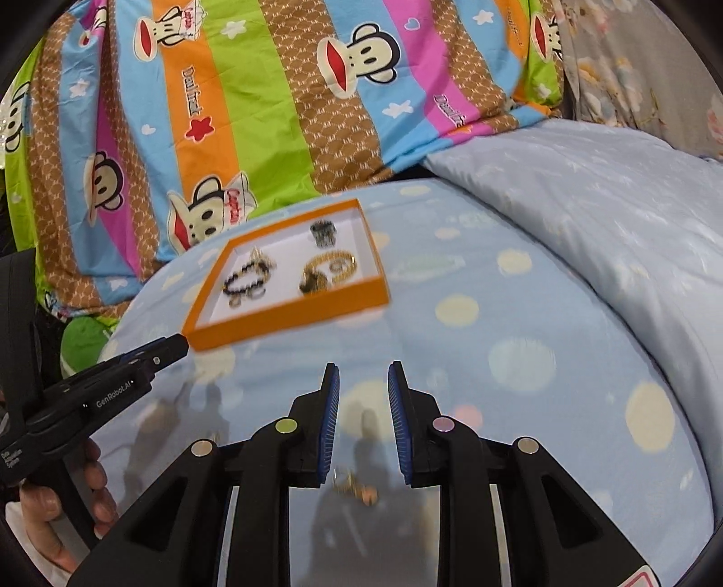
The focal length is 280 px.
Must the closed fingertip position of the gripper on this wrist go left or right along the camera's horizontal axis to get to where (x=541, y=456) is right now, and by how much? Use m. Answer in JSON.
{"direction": "right", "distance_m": 0.048}

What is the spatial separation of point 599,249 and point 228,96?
0.706 m

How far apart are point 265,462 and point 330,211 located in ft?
1.209

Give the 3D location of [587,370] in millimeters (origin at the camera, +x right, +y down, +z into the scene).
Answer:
(154, 45, 143)

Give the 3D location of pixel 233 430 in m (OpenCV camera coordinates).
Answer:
(-0.098, 0.096, 0.181)

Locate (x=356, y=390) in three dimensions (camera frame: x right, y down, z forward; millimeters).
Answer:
(-5, 59, 185)

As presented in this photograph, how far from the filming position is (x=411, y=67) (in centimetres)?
46.4

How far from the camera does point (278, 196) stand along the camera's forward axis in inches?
19.39

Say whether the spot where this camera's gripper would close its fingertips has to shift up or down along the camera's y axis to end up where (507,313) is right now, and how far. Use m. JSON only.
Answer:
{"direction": "up", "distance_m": 0.029}

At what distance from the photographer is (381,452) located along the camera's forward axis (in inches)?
5.87

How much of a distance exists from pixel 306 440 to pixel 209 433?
0.164 meters

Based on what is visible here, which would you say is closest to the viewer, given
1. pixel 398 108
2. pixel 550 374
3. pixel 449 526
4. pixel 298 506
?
pixel 449 526

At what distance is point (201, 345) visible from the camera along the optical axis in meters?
0.245

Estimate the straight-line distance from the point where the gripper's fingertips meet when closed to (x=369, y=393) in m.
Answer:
0.057

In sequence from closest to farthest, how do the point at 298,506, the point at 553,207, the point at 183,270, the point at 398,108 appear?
the point at 298,506 → the point at 553,207 → the point at 183,270 → the point at 398,108

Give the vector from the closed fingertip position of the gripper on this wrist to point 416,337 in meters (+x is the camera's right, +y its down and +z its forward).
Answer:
(0.039, -0.011, 0.078)

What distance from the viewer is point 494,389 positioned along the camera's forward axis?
15.9cm

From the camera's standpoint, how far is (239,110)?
458 mm

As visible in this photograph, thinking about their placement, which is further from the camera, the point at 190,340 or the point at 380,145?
the point at 380,145

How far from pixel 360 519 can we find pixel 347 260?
0.252 m

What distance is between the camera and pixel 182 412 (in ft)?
0.663

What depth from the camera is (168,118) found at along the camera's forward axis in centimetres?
40.9

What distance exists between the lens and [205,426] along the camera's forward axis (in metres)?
0.187

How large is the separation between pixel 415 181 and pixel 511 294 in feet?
1.090

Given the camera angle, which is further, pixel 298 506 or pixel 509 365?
pixel 509 365

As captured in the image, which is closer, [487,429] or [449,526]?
[449,526]

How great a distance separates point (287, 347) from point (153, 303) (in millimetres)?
322
